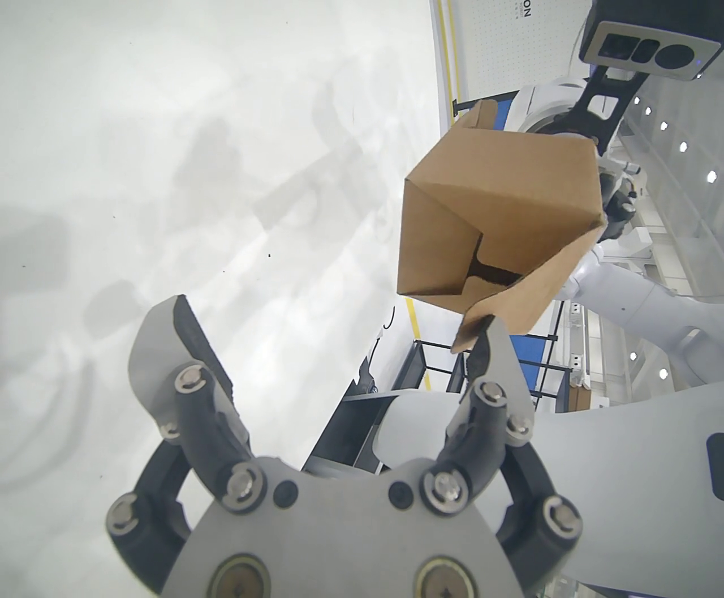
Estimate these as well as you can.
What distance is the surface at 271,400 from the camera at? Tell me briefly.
The depth is 10.2 inches.

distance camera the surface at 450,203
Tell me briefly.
I'd estimate 5.1 inches.

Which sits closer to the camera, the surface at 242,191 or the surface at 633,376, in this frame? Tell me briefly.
The surface at 242,191 is nearer the lens.

